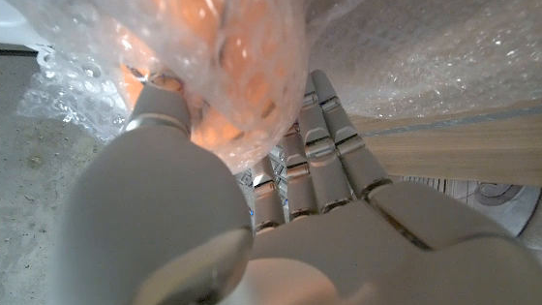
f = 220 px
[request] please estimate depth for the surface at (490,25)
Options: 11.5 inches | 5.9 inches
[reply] 5.9 inches
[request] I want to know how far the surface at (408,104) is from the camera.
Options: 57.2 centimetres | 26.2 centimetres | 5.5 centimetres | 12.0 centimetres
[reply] 26.2 centimetres
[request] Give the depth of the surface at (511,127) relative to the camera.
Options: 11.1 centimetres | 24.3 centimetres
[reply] 24.3 centimetres
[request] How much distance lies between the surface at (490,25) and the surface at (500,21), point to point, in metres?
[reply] 0.005 metres
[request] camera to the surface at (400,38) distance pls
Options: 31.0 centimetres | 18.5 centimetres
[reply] 18.5 centimetres
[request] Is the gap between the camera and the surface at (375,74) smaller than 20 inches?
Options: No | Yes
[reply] Yes
